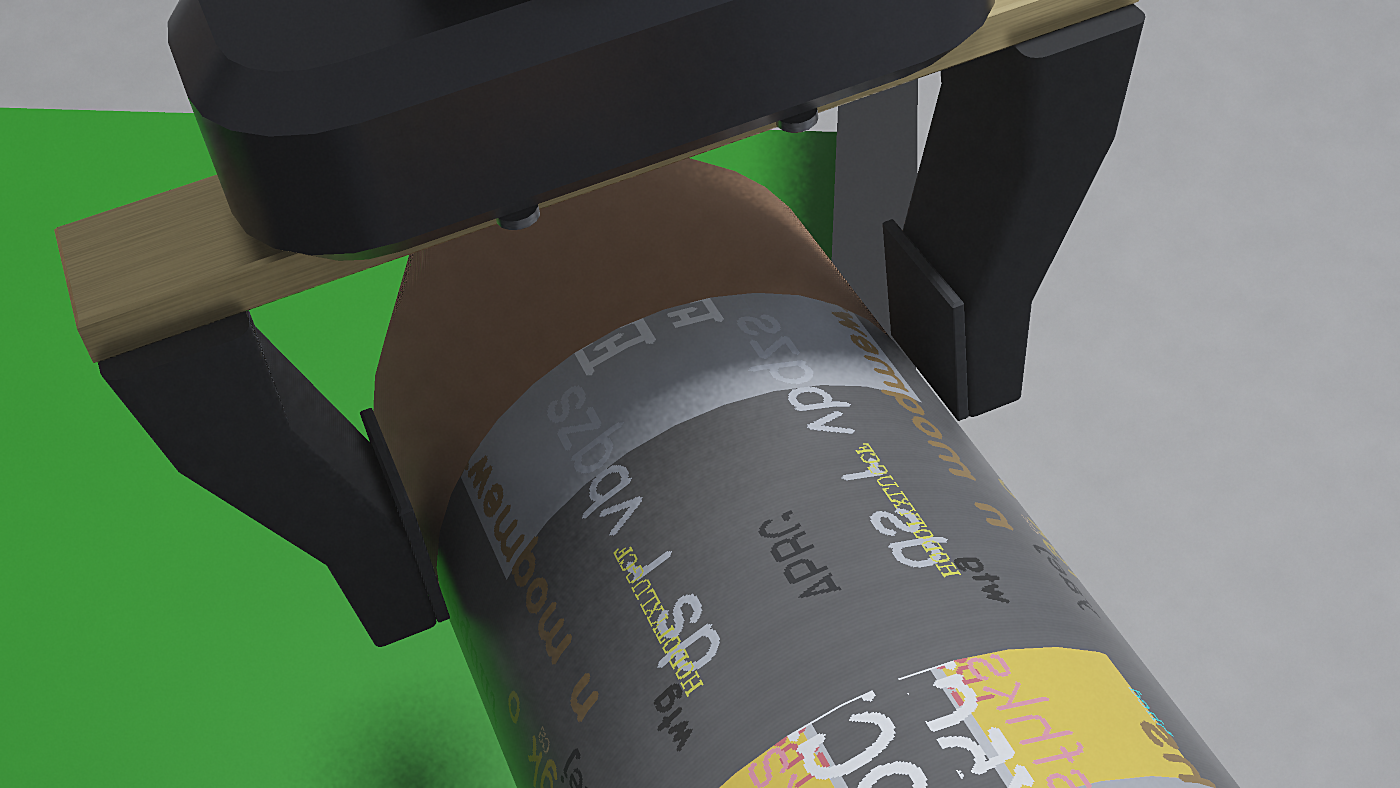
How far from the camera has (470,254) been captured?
262mm

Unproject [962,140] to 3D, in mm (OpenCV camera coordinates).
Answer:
(35, -34, 247)

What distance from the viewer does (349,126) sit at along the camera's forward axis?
18.3 cm

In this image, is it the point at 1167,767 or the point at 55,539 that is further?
the point at 55,539

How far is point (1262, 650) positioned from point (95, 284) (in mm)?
1503

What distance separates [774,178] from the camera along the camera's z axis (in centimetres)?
71.4

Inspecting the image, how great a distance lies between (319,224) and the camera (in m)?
0.191

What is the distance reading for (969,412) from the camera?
0.856 ft

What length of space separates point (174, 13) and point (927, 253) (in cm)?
10.8

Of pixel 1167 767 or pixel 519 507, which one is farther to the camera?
pixel 519 507

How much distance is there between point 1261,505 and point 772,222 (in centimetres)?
149.0

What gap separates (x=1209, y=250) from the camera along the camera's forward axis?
1.839m

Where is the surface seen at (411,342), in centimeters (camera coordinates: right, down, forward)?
(-4.2, -0.7, 26.4)

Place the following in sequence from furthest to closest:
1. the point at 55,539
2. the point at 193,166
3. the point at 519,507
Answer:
the point at 193,166 → the point at 55,539 → the point at 519,507

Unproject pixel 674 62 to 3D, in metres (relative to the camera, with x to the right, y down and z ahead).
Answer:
(-0.003, -0.035, 0.193)

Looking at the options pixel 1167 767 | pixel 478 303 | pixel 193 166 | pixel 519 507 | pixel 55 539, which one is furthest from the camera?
pixel 193 166

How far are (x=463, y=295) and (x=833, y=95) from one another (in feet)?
0.244

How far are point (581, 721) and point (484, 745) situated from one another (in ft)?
1.249

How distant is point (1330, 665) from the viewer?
1.571 m

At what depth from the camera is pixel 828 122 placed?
1.958 m

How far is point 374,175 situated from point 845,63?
0.053 m

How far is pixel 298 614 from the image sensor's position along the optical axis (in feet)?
2.001
